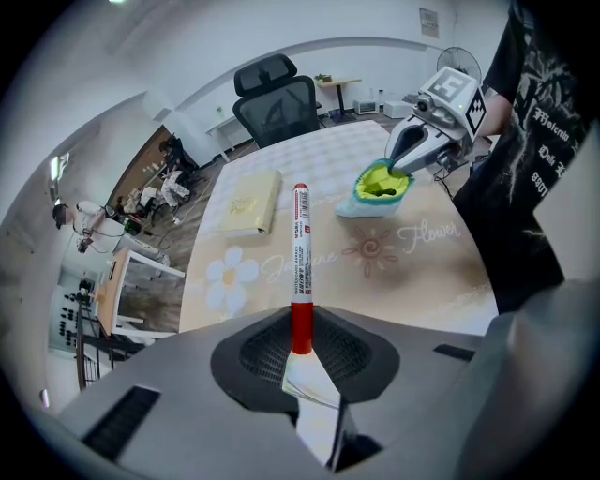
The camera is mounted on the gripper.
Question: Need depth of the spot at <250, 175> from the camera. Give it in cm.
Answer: 45.4 cm.

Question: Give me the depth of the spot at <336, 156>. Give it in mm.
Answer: 451 mm.

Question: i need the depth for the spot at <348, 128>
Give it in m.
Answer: 0.532 m.

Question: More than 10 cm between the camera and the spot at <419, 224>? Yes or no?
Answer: Yes.

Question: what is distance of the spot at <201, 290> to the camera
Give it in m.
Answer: 0.350 m.

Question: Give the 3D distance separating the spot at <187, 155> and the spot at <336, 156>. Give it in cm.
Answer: 374.3 cm.

